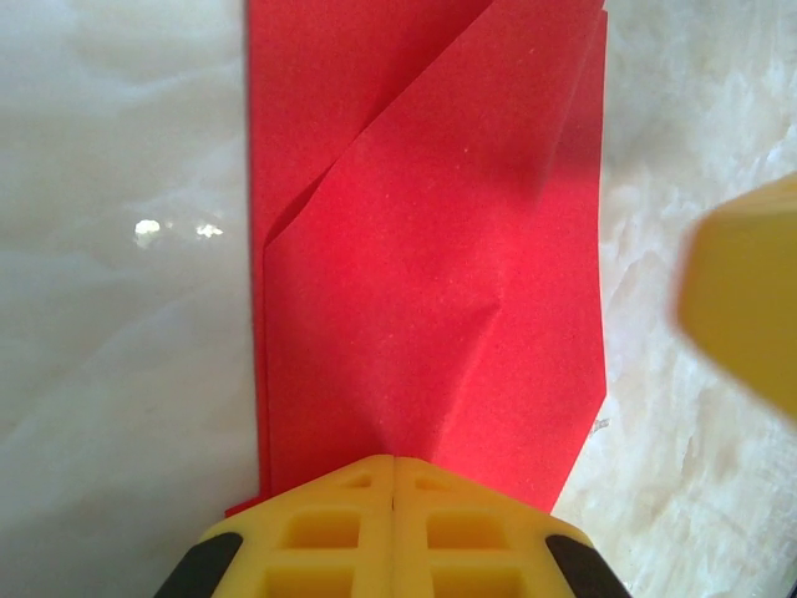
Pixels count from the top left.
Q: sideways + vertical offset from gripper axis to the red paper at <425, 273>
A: 0.006 m right, 0.036 m up
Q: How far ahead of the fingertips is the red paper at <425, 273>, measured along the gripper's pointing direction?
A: about 0.018 m
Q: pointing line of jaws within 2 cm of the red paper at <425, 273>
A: no
